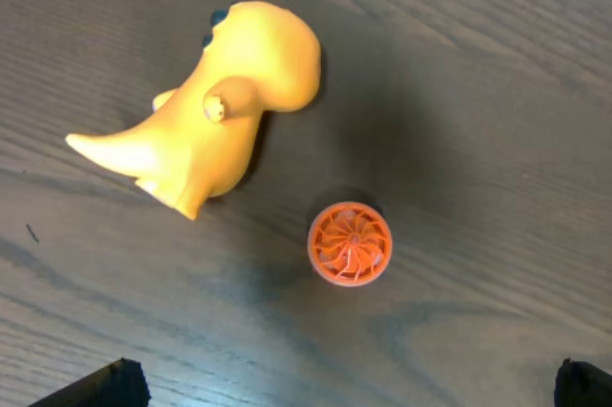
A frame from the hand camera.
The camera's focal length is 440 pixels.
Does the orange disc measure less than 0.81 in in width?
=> no
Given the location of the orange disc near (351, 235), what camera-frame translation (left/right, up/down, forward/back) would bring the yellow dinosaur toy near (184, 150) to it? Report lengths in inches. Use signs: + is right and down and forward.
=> +3.4, +1.7, +1.4
